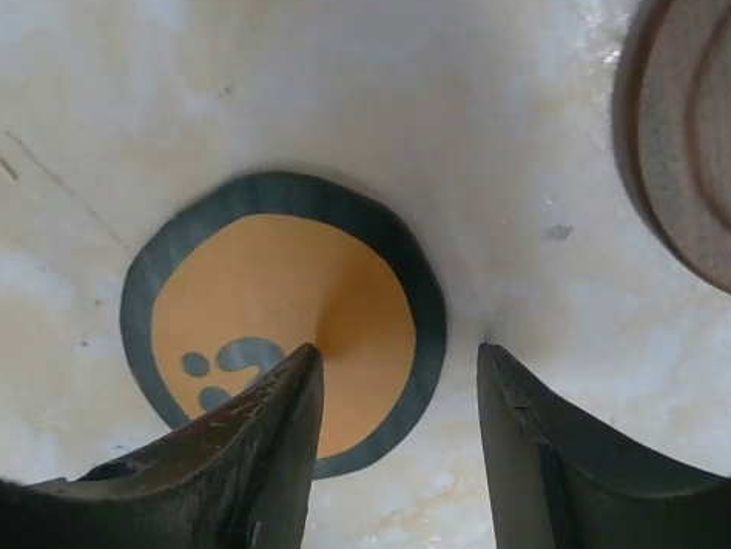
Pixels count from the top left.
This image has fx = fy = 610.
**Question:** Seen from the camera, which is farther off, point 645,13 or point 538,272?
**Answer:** point 538,272

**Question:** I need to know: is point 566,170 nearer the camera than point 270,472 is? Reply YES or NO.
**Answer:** NO.

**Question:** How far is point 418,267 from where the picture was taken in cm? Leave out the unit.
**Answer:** 14.3

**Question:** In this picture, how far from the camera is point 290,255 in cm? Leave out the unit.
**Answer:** 14.6

